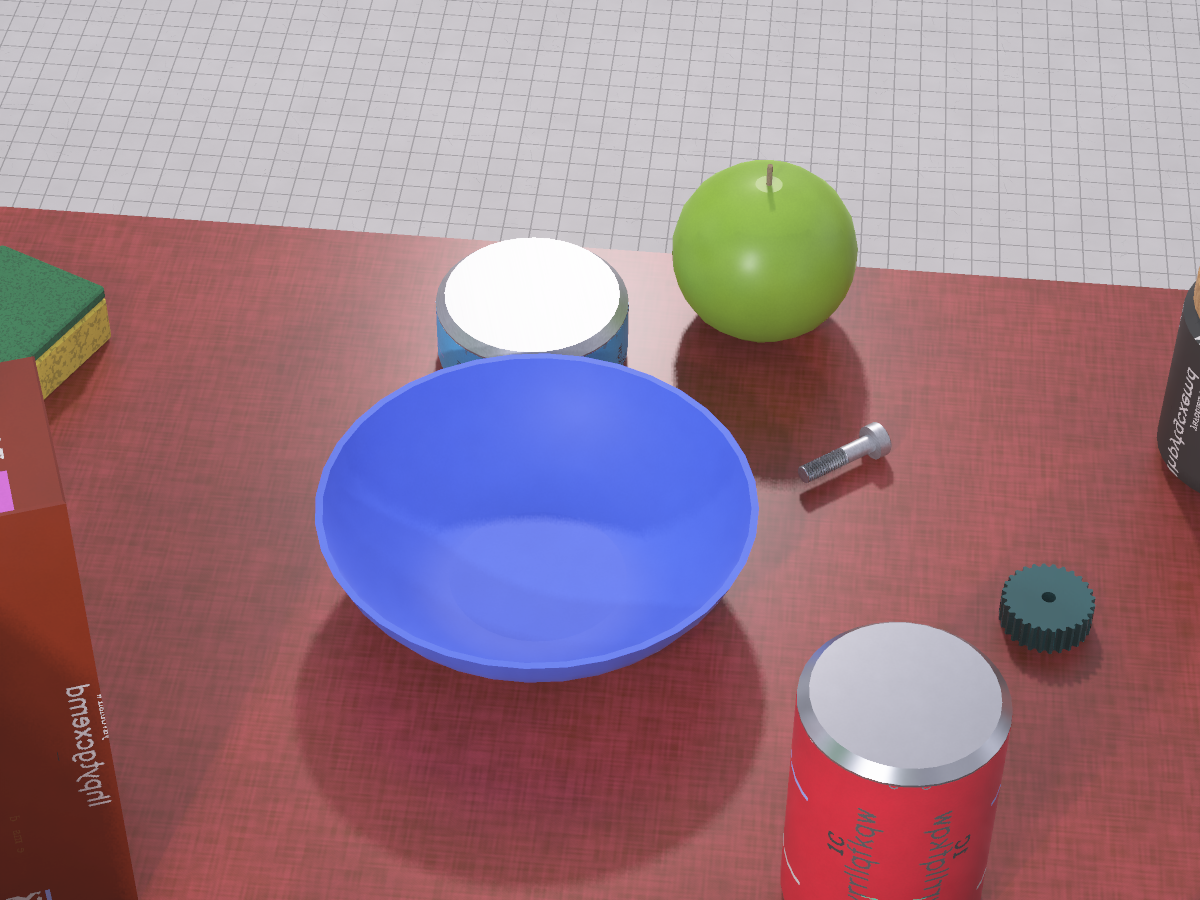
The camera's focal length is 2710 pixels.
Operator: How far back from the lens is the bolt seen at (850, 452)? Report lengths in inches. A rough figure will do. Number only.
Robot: 45
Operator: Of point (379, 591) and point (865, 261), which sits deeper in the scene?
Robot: point (865, 261)
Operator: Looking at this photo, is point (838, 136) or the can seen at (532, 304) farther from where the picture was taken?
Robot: point (838, 136)
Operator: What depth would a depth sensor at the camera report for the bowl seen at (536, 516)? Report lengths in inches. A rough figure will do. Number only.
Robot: 45
